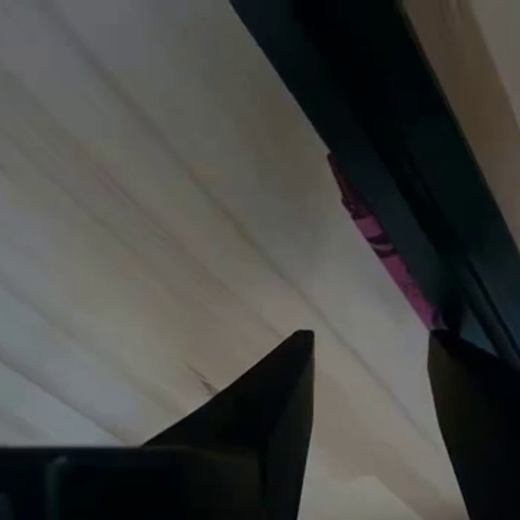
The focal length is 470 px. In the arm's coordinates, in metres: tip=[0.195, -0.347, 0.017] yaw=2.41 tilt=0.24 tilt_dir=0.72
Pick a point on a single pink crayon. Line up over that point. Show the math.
Single pink crayon: at (387, 259)
Spot straight below the gripper: (374, 293)
Offset right in the image ≈ 0.003 m
Offset up in the image ≈ 0.013 m
Image right, in the arm's axes = (cos(yaw), sin(yaw)) = (cos(2.41), sin(2.41)) = (-0.744, 0.668)
Image up, in the arm's axes = (-sin(yaw), cos(yaw)) = (-0.668, -0.744)
Move = offset right × image right + offset up × image up = 0.003 × (-0.744, 0.668) + 0.013 × (-0.668, -0.744) = (-0.011, -0.008) m
Goal = tip + move = (0.195, -0.347) + (-0.011, -0.008) = (0.184, -0.355) m
Distance to move = √((-0.011)² + (-0.008)²) = 0.014 m
Lined up to begin with (within 0.02 m)? 0.014 < 0.02, so yes
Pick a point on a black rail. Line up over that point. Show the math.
Black rail: at (444, 217)
Spot straight below the gripper: (374, 293)
Offset right in the image ≈ 0.012 m
Offset up in the image ≈ 0.030 m
Image right, in the arm's axes = (cos(yaw), sin(yaw)) = (cos(2.41), sin(2.41)) = (-0.744, 0.668)
Image up, in the arm's axes = (-sin(yaw), cos(yaw)) = (-0.668, -0.744)
Move = offset right × image right + offset up × image up = 0.012 × (-0.744, 0.668) + 0.030 × (-0.668, -0.744) = (-0.029, -0.014) m
Goal = tip + move = (0.195, -0.347) + (-0.029, -0.014) = (0.166, -0.361) m
Distance to move = √((-0.029)² + (-0.014)²) = 0.032 m
Lined up to begin with (within 0.02 m)? 0.032 ≥ 0.02, so no
